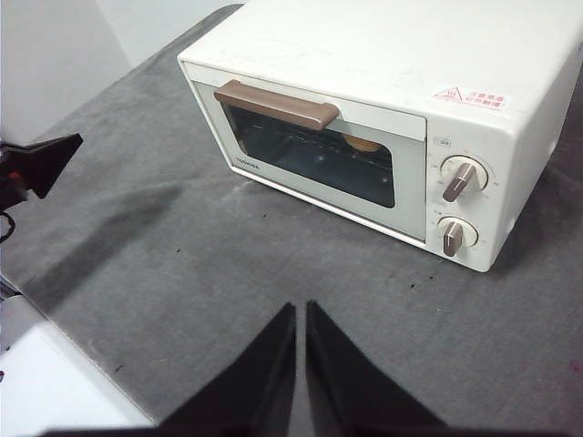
### Under 46 centimetres from the camera, the oven @ (383, 63)? True or false?
True

### how far apart the bread @ (364, 143) and the oven @ (383, 63)
7.0 centimetres

### The spot at pixel (395, 424) is how far from the camera?
6.6 centimetres

